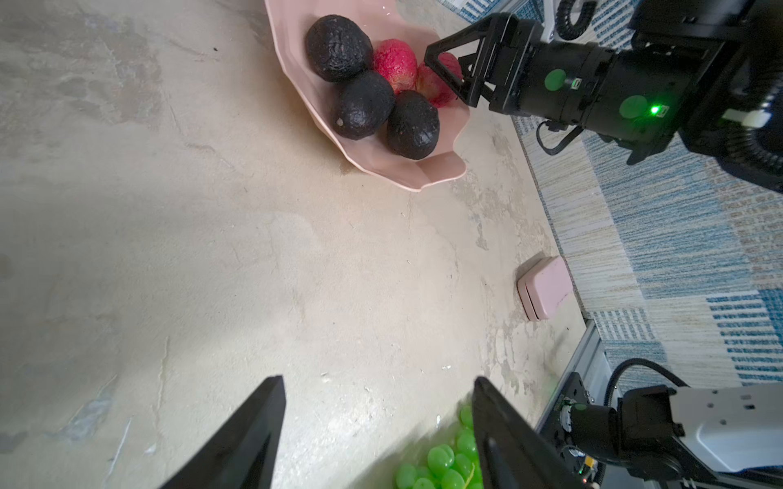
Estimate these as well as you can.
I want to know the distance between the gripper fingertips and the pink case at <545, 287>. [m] The pink case at <545, 287> is 0.450 m away.
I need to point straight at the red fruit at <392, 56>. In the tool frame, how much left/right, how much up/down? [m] To line the gripper up with the red fruit at <392, 56> in its own frame, it should move 0.022 m to the right and 0.117 m up.
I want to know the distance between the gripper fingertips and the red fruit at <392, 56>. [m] The red fruit at <392, 56> is 0.303 m away.
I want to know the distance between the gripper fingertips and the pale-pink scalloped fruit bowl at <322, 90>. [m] The pale-pink scalloped fruit bowl at <322, 90> is 0.261 m away.
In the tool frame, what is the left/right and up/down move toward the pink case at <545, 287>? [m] The in-plane displacement from the gripper axis to the pink case at <545, 287> amounts to 0.280 m to the right and 0.183 m down.
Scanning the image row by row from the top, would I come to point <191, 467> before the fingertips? No.
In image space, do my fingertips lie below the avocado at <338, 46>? Yes.
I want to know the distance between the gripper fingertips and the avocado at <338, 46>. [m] The avocado at <338, 46> is 0.263 m away.
